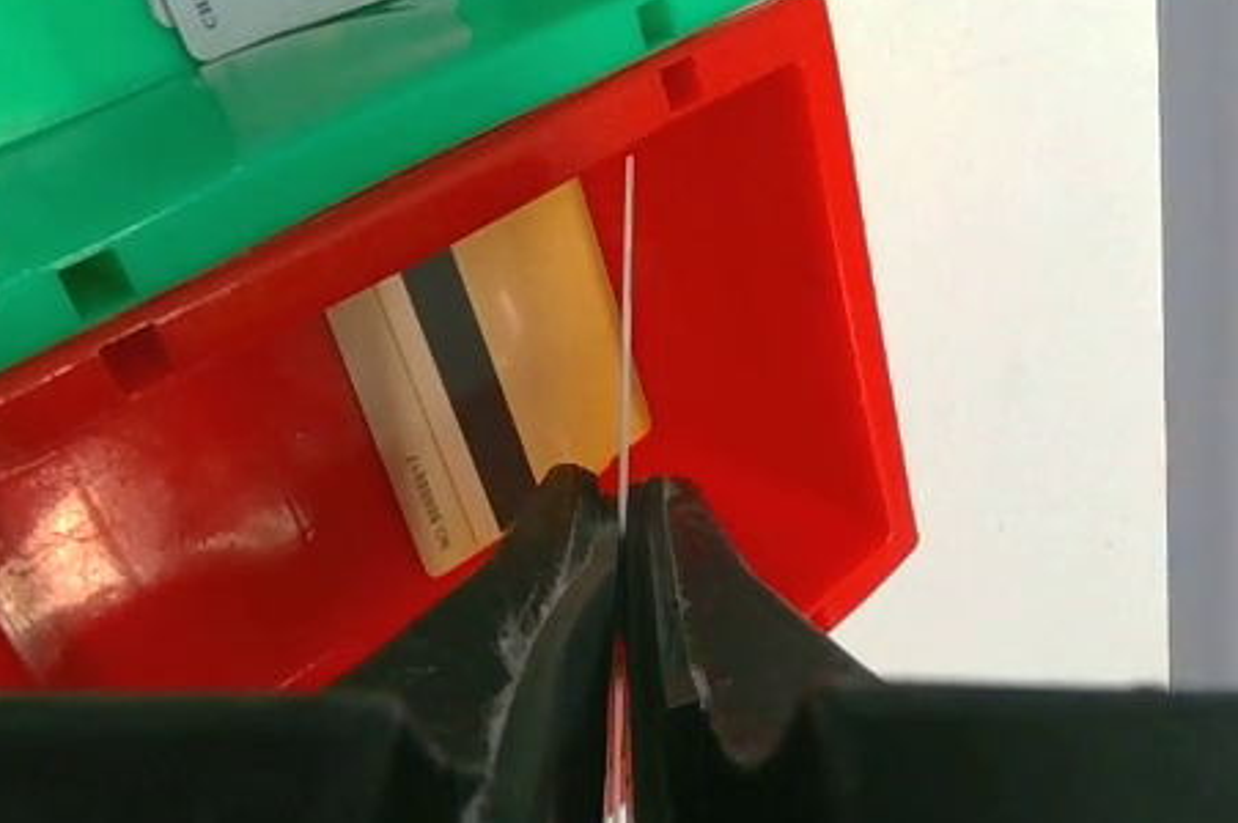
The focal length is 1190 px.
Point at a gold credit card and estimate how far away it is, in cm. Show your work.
Pixel: (481, 344)
Opposite edges: (377, 446), (617, 319)
Size in the image = √((617 − 377)² + (446 − 319)²) = 272 px
Physical size ≈ 6.4 cm
Distance = focal length × physical size / size in the image = 1190 × 6.4 / 272 = 28.0 cm
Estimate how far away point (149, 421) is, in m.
0.220
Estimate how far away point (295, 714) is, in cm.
3.7
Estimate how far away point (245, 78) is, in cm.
19.1
